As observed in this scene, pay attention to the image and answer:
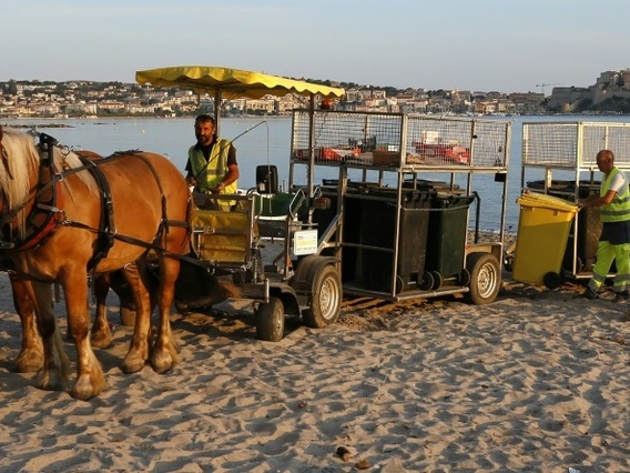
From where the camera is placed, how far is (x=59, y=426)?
6745 millimetres

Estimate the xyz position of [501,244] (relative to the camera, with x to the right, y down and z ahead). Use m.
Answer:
(2.26, 0.10, 12.66)

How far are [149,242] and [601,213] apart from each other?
647 cm

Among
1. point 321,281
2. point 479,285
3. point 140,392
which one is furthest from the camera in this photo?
point 479,285

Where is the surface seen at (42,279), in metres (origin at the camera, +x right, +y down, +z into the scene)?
(-1.85, 0.29, 7.14)

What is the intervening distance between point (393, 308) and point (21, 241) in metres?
5.82

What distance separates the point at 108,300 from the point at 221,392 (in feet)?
15.8

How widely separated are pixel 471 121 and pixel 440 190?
87 cm

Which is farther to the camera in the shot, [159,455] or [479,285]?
[479,285]

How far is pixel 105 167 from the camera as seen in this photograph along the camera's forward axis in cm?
789

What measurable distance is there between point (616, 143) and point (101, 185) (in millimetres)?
8363

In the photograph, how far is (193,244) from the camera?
29.7 feet

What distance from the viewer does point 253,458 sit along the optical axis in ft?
20.4

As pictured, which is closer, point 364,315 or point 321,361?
point 321,361

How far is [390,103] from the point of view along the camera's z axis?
15.4 meters

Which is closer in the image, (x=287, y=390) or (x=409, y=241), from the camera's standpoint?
(x=287, y=390)

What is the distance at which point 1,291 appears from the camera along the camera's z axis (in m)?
12.5

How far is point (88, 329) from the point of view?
7.40 meters

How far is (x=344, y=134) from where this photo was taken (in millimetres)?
11475

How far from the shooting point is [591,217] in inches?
516

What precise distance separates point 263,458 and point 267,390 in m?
1.65

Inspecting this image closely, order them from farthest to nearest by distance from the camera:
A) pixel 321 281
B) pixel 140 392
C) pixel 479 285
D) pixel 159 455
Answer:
pixel 479 285 > pixel 321 281 > pixel 140 392 > pixel 159 455

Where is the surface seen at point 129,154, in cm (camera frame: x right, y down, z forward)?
(-149, -65, 839)
